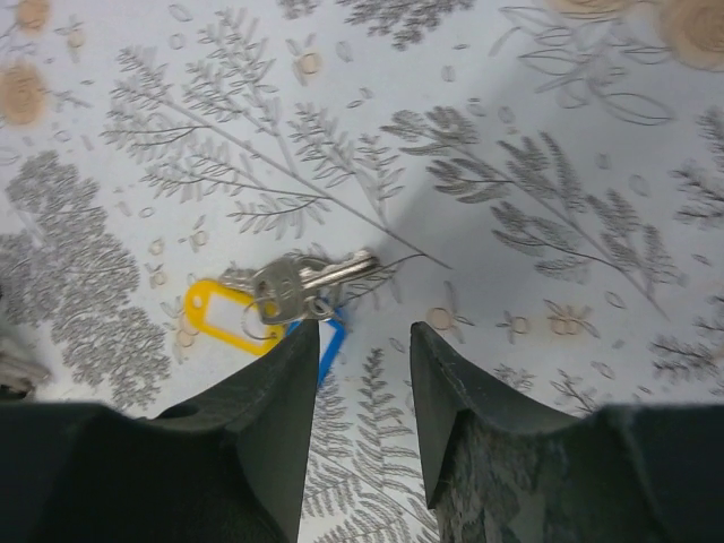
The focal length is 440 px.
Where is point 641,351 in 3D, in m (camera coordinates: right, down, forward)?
(0.089, 0.024, 0.141)

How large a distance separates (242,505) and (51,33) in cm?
23.6

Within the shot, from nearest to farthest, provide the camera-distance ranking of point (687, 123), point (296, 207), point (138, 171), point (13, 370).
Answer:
point (687, 123) < point (296, 207) < point (138, 171) < point (13, 370)

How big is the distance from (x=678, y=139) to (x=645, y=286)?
46mm

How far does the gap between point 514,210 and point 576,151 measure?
0.03 meters

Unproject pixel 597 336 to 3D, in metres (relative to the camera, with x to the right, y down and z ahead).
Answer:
(0.076, 0.020, 0.145)

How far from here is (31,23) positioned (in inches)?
8.03

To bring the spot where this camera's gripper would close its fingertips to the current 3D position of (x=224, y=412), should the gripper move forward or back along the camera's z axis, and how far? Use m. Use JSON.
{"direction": "back", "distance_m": 0.076}

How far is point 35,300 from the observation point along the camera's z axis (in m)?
0.22

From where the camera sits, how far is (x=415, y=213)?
0.16 m

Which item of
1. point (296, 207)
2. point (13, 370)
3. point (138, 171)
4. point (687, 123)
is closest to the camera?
point (687, 123)

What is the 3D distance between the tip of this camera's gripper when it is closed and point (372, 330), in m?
0.02

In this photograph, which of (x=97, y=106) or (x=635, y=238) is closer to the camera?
(x=635, y=238)

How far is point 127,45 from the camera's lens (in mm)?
189

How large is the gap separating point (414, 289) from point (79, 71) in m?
0.18

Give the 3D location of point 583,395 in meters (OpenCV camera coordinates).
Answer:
(0.073, 0.040, 0.147)

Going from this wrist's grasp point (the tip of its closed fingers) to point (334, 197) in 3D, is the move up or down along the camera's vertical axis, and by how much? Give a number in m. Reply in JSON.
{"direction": "up", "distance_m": 0.048}

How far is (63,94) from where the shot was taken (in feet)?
0.66

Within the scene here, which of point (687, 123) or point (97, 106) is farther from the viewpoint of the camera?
point (97, 106)

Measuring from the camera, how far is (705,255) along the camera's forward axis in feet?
0.44

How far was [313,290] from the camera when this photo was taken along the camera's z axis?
17.2cm

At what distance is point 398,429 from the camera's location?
0.17 meters

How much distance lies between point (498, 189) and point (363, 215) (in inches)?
1.91

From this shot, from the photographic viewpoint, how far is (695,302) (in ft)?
0.45

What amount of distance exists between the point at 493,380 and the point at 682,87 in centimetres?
11.1

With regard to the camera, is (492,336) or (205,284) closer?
(492,336)

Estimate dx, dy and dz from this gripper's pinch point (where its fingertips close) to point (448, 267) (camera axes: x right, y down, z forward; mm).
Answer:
(30, -22, 8)
